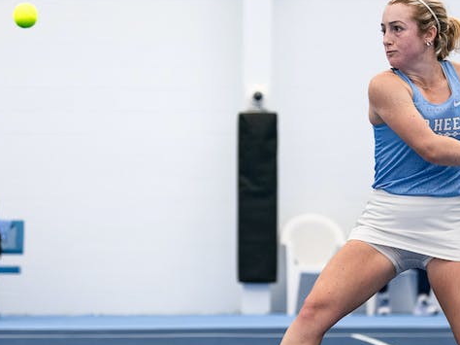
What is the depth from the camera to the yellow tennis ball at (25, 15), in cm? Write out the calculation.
Edges: (25, 2), (25, 28)
Physical span across the line of sight ≈ 25.4 cm
Span in pixels = 28 - 2 = 26 px
Focal length ≈ 1210 px
Distance = focal length × physical span / span in pixels = 1210 × 25.4 / 26 = 1182.1 cm
